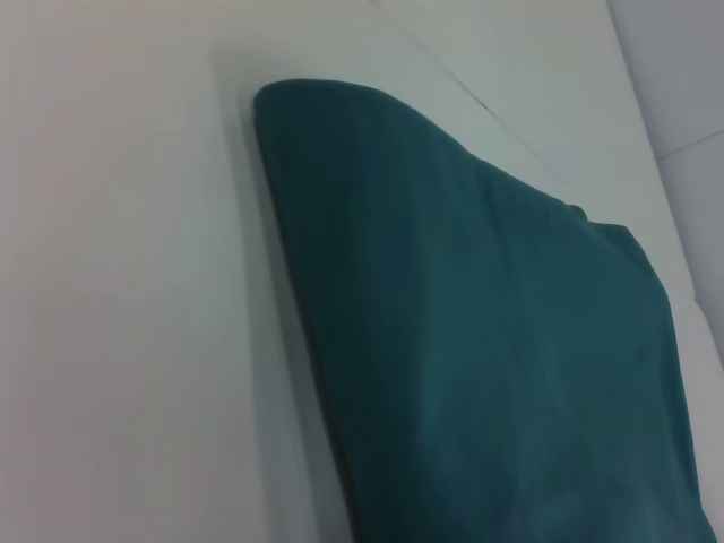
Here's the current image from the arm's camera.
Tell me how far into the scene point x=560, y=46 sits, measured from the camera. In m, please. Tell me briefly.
Relative to the camera, point x=560, y=46 sits at a depth of 0.649 metres.
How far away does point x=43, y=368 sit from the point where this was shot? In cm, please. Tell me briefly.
The depth of point x=43, y=368 is 14.3 centimetres.
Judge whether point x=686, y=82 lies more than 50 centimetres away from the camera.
Yes
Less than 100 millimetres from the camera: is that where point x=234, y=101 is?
No
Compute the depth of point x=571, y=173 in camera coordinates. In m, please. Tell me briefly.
Measured from the camera, point x=571, y=173 is 0.529 metres away.
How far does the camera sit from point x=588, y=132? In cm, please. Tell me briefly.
Along the camera's viewing axis, point x=588, y=132 is 62.2 centimetres out.
